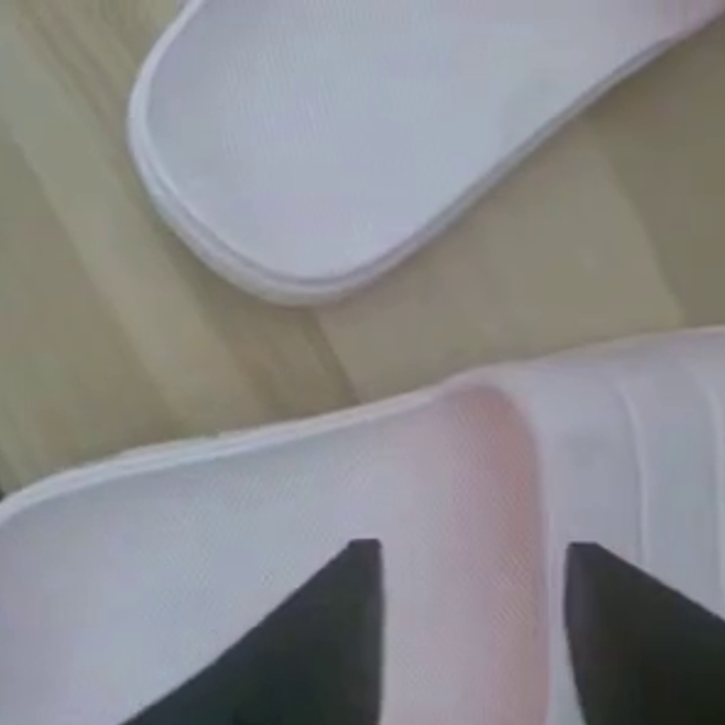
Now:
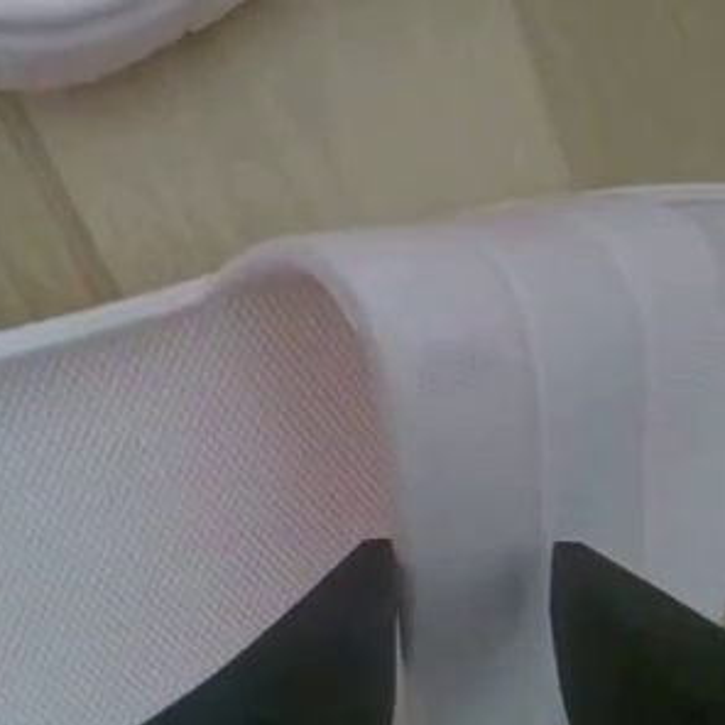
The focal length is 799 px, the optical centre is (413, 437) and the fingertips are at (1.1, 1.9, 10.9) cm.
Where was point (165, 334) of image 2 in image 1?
[402, 423]
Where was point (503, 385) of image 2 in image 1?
[619, 464]
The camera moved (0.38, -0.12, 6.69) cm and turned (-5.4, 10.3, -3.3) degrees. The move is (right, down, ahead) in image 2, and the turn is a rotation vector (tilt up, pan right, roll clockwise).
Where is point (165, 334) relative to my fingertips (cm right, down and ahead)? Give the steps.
Same point in image 1: (402, 423)
Lens distortion: small
Corrected for the turn = (402, 423) rotated by (5.4, -10.3, 3.3) degrees = (259, 341)
Disparity in x = 259 - 165 = 94 px
Pixels from centre = 259 - 413 = -154 px
Depth = (focal length * move right - pixels from centre * move ahead) / disparity = (799 * 0.38 - (-154) * 6.69) / 94 = (303.62 - (-1030.26)) / 94 = 1333.88 / 94 = 14.2 cm
Right of the camera = (x - centre x) * depth / focal length = (165 - 413) * 14.2 / 799 = -4.4 cm
Down from the camera = (y - centre y) * depth / focal length = (334 - 437) * 14.2 / 799 = -1.8 cm
From the fingertips = (right, down, depth) - fingertips = (-4.4, -1.8, 14.2) - (1.1, 1.9, 10.9) = (-5.5, -3.7, 3.3) cm
Would the fingertips close on that exact spot? no
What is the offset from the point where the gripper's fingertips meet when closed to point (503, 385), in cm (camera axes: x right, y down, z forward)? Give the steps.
Same point in image 1: (619, 464)
Lens distortion: too large to triangulate
Depth ≈ 10.9 cm
Right of the camera = (x - centre x) * depth / focal length = (503 - 413) * 10.9 / 799 = 1.2 cm
Down from the camera = (y - centre y) * depth / focal length = (385 - 437) * 10.9 / 799 = -0.7 cm
From the fingertips = (right, down, depth) - fingertips = (1.2, -0.7, 10.9) - (1.1, 1.9, 10.9) = (0.1, -2.6, 0.0) cm
Would the fingertips close on that exact spot? no
